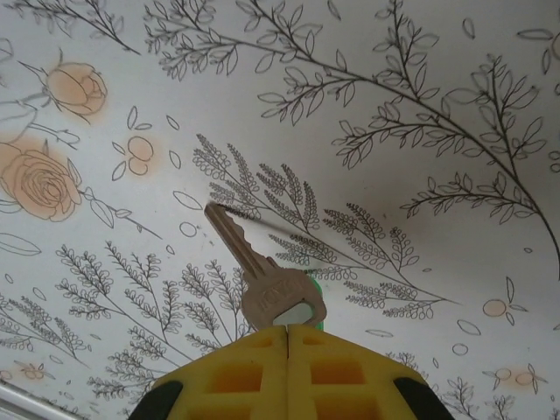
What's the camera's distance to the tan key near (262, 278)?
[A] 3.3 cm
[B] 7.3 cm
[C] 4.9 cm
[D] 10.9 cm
D
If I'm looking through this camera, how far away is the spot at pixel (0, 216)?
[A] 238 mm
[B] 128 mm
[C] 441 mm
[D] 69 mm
B
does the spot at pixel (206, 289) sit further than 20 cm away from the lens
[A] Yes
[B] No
B
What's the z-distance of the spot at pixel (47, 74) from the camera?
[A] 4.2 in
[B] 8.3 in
A
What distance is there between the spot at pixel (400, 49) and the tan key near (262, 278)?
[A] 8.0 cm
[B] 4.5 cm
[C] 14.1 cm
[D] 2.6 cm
A
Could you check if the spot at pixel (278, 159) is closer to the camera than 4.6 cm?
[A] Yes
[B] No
B
